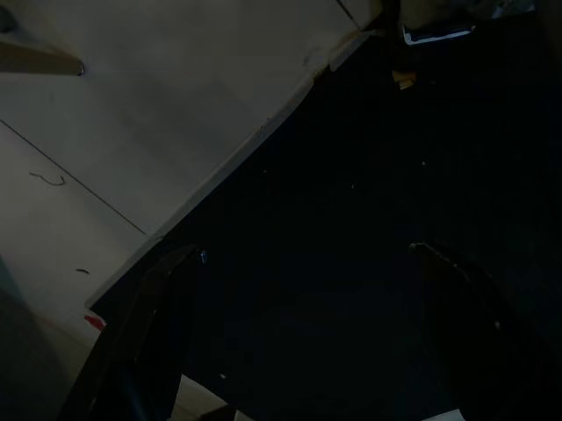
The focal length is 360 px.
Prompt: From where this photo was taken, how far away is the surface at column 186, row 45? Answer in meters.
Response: 0.566 meters.

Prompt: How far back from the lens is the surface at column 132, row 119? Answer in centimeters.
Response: It's 64.6 centimeters away.

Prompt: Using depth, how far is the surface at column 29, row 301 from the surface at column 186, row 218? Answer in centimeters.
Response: 59.4 centimeters

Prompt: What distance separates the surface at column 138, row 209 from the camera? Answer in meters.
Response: Looks like 0.752 meters.

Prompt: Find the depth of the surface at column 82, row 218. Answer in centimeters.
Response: Its depth is about 79.2 centimeters.

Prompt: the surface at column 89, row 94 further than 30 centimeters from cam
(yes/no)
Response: yes

